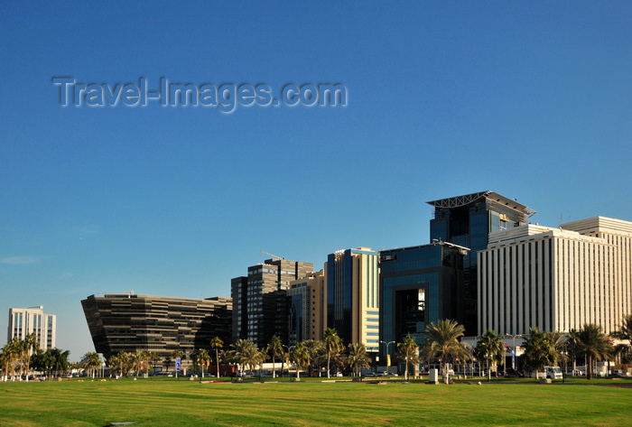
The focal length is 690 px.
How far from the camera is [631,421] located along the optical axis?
4288cm

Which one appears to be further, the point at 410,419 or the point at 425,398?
the point at 425,398

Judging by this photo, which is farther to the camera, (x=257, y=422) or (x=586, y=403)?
(x=586, y=403)

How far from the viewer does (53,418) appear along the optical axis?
44656 millimetres

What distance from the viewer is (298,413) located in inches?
1842

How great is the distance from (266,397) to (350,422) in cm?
2767

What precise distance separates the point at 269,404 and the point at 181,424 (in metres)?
17.0

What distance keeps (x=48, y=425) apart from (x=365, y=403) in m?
25.3

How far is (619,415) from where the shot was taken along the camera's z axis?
152 feet

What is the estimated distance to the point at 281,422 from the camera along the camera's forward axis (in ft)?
132

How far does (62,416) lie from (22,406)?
13042 mm

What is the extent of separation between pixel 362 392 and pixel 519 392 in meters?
17.0

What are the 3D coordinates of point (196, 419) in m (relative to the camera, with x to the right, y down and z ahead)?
(-7.40, 12.73, 42.47)

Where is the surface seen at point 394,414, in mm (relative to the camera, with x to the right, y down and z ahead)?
(5180, 13353, 45531)

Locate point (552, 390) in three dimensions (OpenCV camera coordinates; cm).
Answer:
(2644, 1982, 7688)

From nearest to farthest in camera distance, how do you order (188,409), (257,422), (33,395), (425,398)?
(257,422), (188,409), (425,398), (33,395)

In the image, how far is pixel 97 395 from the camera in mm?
74250

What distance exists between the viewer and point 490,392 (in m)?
74.8

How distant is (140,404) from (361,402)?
1839 centimetres

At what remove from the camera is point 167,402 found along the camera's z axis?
6012 cm

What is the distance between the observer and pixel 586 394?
225ft

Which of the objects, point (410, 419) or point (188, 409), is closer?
point (410, 419)

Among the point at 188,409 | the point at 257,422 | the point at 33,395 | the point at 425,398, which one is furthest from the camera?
the point at 33,395
